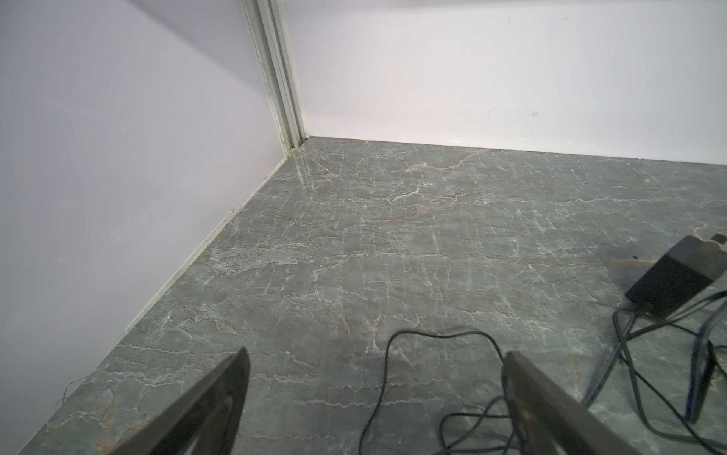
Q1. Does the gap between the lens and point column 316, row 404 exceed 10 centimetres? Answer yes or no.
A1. Yes.

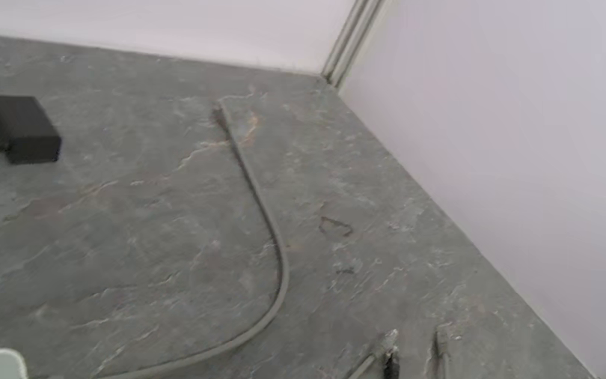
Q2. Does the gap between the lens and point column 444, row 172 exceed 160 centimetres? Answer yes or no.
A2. No.

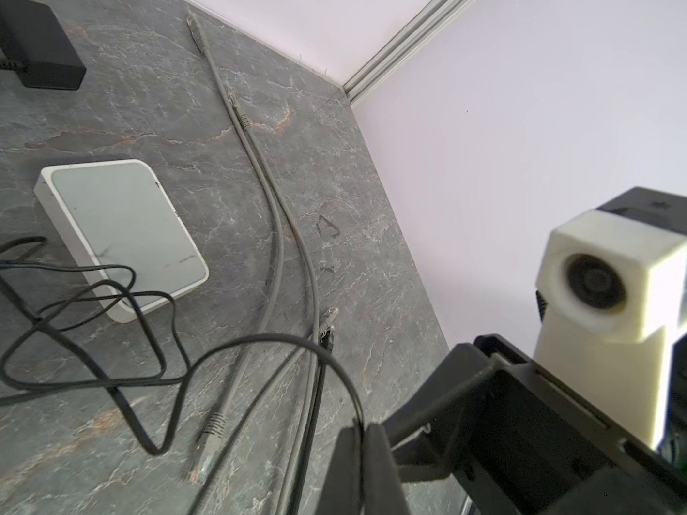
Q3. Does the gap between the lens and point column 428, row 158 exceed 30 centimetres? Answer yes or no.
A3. Yes.

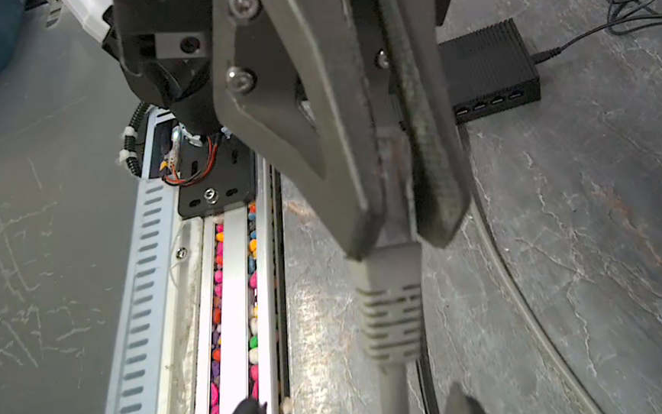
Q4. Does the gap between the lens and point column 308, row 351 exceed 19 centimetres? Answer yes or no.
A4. Yes.

